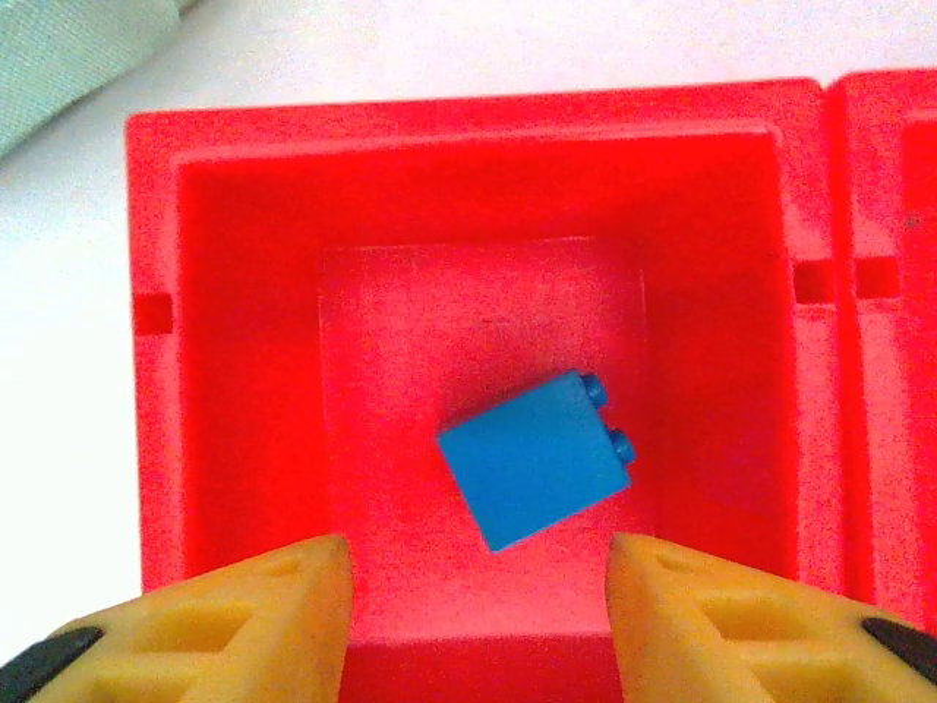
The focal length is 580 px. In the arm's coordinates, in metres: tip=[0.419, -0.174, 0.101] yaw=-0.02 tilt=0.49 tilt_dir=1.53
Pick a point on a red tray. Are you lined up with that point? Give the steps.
Red tray: at (441, 123)
Going straight down, the gripper lands at: (476, 504)
Error right in the image ≈ -0.005 m
Error up in the image ≈ 0.073 m
Image right, in the arm's axes = (cos(yaw), sin(yaw)) = (cos(-0.02), sin(-0.02)) = (1.000, -0.020)
Image up, in the arm's axes = (-sin(yaw), cos(yaw)) = (0.020, 1.000)
Move = error right · image right + error up · image up = -0.005 · (1.000, -0.020) + 0.073 · (0.020, 1.000) = (-0.004, 0.073) m
Target = tip + move = (0.419, -0.174) + (-0.004, 0.073) = (0.415, -0.101) m
Distance to move = √((-0.004)² + 0.073²) = 0.073 m
Lined up (within 0.02 m)? 0.073 ≥ 0.02, so no
